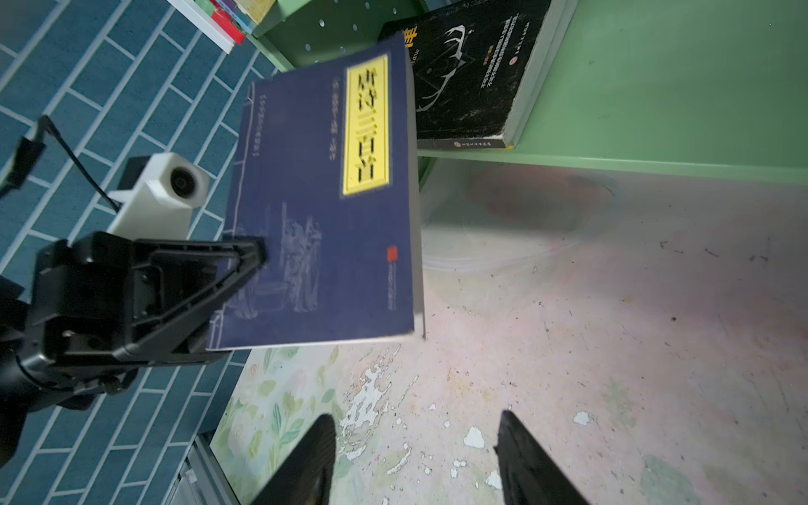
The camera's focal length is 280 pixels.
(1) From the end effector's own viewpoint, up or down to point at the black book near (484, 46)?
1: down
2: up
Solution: 2
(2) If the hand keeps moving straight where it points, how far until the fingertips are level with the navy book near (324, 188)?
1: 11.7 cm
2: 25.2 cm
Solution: 1
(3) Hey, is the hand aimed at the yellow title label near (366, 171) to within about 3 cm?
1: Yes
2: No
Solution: 2
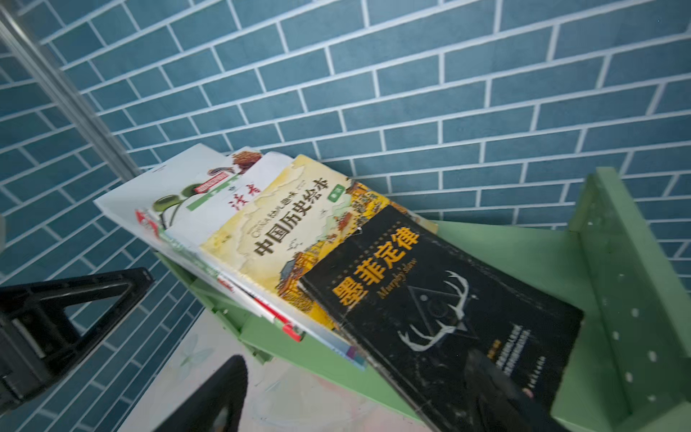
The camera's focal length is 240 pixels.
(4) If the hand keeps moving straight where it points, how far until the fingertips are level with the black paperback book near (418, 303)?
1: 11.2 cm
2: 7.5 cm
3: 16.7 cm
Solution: 1
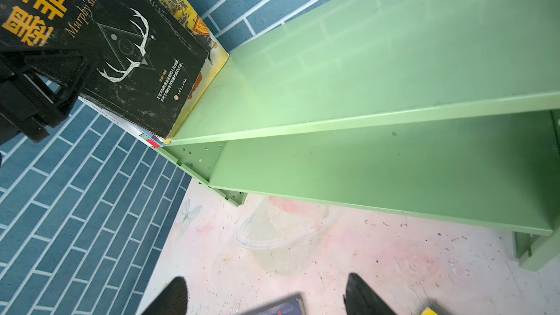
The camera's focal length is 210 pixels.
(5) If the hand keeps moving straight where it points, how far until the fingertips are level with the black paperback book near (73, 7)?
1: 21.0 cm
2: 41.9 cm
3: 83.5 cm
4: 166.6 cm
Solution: 1
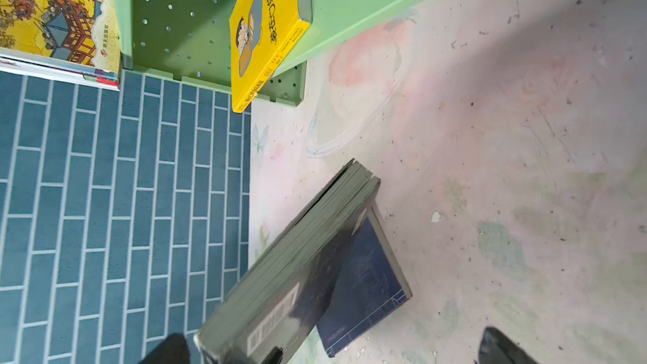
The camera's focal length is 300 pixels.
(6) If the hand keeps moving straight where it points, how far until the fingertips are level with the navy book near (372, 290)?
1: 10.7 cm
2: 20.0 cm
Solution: 2
